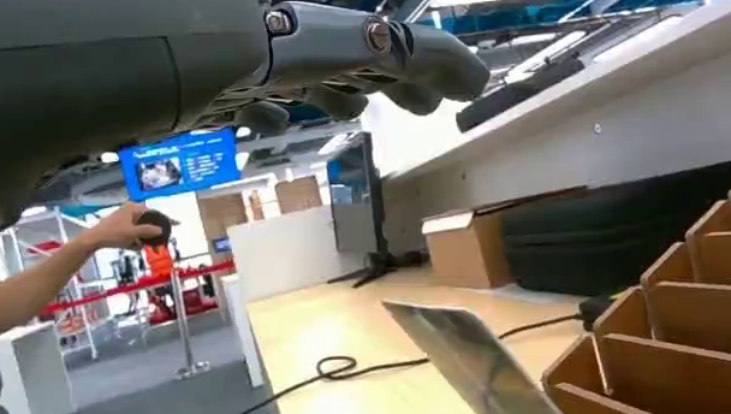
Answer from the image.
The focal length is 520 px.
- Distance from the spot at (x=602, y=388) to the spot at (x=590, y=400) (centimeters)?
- 3.2 centimeters
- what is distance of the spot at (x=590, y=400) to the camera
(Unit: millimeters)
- 134 millimeters
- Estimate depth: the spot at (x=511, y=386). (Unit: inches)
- 3.7 inches
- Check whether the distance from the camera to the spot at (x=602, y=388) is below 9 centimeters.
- no
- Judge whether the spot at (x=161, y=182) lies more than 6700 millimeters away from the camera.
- no
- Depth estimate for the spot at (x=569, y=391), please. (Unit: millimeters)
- 142 millimeters
